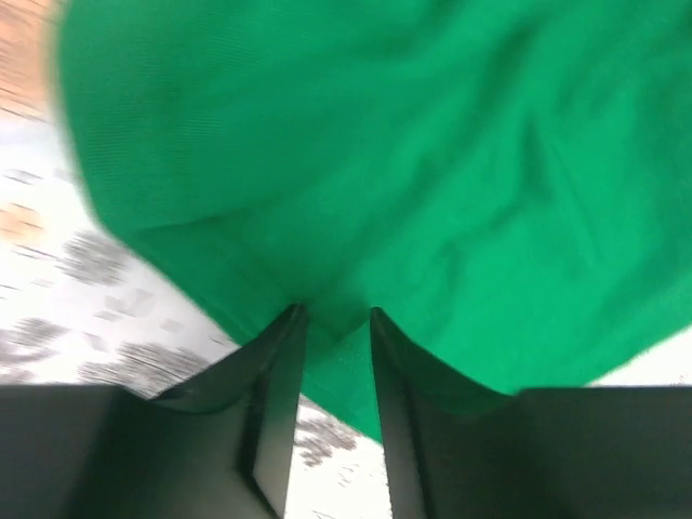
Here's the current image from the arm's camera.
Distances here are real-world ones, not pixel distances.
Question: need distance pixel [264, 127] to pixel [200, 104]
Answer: Around 1.8 centimeters.

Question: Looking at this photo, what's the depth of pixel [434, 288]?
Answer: Around 15.6 centimeters.

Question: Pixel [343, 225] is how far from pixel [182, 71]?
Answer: Around 6.3 centimeters.

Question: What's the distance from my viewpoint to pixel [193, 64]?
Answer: Around 10.8 centimeters.

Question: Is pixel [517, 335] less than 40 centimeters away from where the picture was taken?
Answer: Yep.

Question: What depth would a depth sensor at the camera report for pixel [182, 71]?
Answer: Around 10.8 centimeters.

